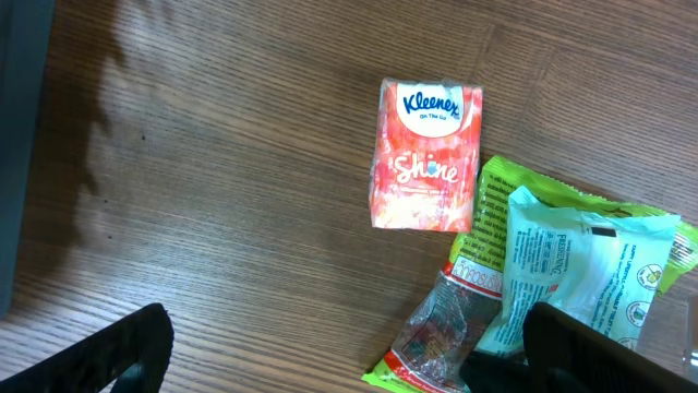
What's the camera depth reading for the orange Kleenex pack near (429,155) (centimetres)? Format: JSON -> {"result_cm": 17.6}
What's the z-distance of the surface at (131,81) from the camera (centimetres)? Format: JSON -> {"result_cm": 19.5}
Distance of the green snack bag near (488,213) from the lens (centimetres)? Format: JSON -> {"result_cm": 20.6}
Tell me the distance between the camera and the surface at (359,273). Answer in centimetres. Format: JSON -> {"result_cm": 22.5}
